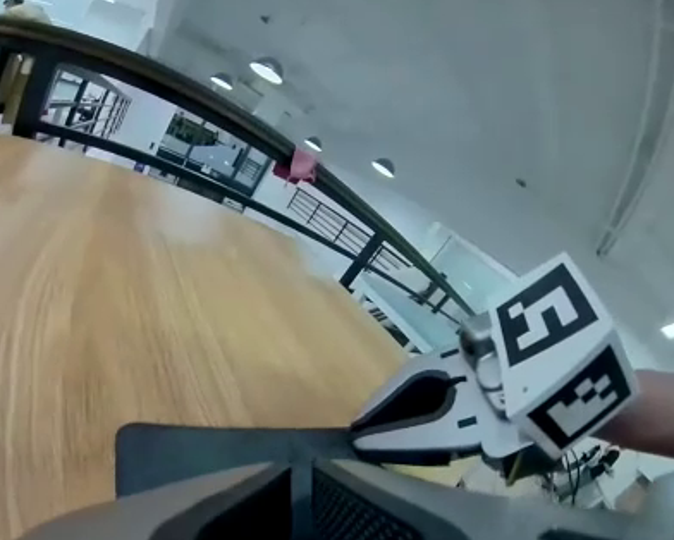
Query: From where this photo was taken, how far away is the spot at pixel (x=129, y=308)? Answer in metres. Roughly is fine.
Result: 0.16 metres
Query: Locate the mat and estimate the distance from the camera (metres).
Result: (x=196, y=451), 0.10 metres
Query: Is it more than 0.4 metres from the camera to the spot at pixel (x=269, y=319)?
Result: No
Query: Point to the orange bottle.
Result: The camera can't see the orange bottle from here.
